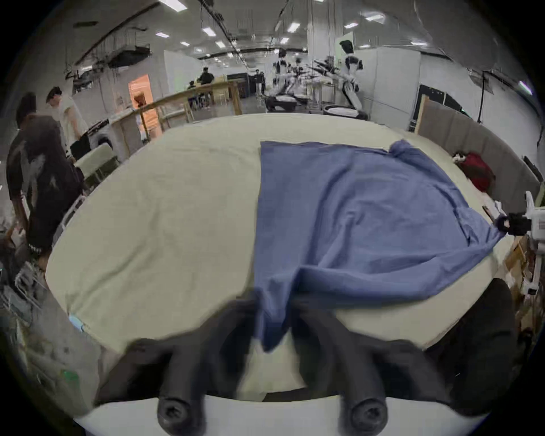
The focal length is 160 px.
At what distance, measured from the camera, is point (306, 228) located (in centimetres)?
20.8

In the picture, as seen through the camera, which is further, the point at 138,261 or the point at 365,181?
the point at 365,181

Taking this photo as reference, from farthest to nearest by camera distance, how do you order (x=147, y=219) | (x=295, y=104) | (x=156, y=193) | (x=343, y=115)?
(x=295, y=104) > (x=343, y=115) > (x=156, y=193) > (x=147, y=219)

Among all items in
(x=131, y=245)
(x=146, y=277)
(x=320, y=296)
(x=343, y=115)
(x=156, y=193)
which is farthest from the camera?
(x=343, y=115)

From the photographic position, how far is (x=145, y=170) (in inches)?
16.02

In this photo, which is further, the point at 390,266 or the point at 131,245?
the point at 131,245

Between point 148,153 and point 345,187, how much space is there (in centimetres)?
78.1

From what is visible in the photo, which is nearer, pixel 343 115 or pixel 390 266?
pixel 390 266

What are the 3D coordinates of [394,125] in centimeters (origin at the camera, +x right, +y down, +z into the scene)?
(217.6, -165.0, 200.9)

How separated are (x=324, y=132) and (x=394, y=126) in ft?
9.113

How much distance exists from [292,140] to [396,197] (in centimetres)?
36.1

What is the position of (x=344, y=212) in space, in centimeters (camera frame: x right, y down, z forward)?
(9.6, -0.9, 20.4)

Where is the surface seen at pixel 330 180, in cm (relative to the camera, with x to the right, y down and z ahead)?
(10.6, -7.0, 28.0)

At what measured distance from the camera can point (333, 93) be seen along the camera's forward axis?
330.6 cm

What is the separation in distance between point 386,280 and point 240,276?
0.515 ft

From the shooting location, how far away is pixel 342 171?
30.7cm

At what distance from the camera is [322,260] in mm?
154

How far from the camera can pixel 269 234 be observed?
20.9 centimetres

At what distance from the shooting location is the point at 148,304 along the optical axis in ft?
0.458

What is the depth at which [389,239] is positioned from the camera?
0.532ft

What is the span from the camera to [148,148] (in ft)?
2.009

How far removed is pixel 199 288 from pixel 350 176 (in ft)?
1.062

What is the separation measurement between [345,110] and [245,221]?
2.641 metres
